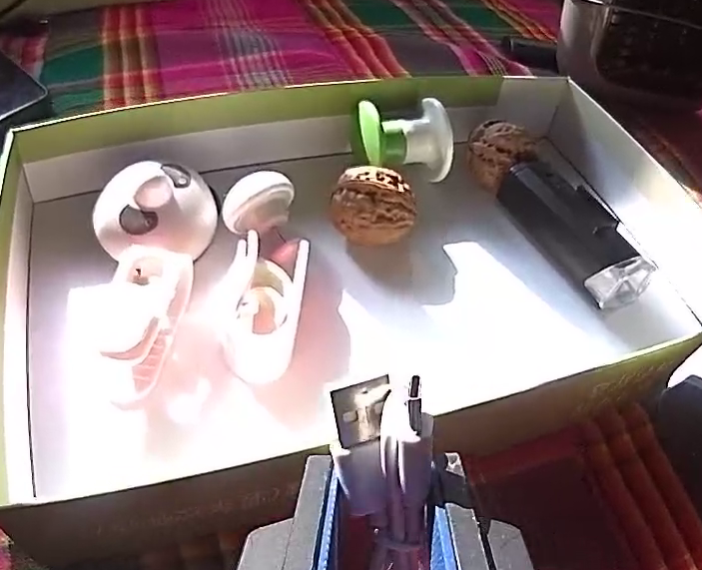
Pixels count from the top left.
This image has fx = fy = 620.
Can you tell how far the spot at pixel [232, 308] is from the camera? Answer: 0.176 m.
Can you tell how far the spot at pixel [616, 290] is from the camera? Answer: 0.203 m.
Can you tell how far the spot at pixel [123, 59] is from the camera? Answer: 0.300 m.
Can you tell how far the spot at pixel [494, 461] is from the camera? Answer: 0.169 m.
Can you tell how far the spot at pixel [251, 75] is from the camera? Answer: 0.298 m.
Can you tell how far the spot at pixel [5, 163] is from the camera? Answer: 0.181 m.
